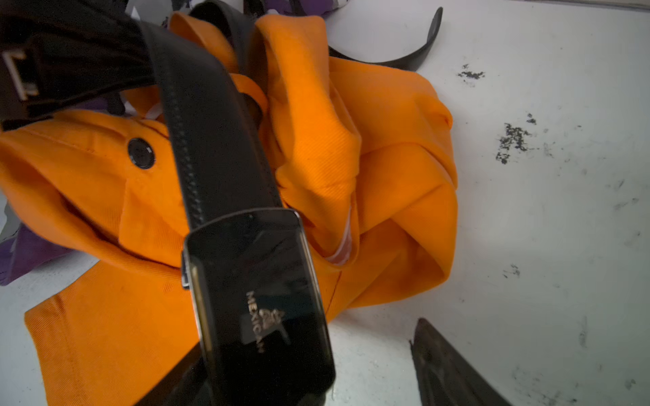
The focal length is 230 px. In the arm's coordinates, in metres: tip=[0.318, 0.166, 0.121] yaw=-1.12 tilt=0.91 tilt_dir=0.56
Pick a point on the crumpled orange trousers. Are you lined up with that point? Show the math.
Crumpled orange trousers: at (393, 182)
Where the gripper would land if it went straight down: (341, 323)
Gap right in the image: about 0.041 m
Gap up in the image: about 0.078 m
Image right, in the arm's axes = (cos(yaw), sin(yaw)) = (cos(-1.12), sin(-1.12)) = (0.436, -0.900)
Image up, in the arm's axes = (-sin(yaw), cos(yaw)) = (0.900, 0.436)
Move = gap right * image right + gap up * image up = 0.041 * (0.436, -0.900) + 0.078 * (0.900, 0.436) = (0.088, -0.003) m
Target = tip + move = (0.318, 0.166) + (0.088, -0.003) = (0.406, 0.163) m
Length of the move = sqrt(0.088^2 + (-0.003)^2) = 0.088 m
Lined up (within 0.02 m)? 0.088 >= 0.02, so no
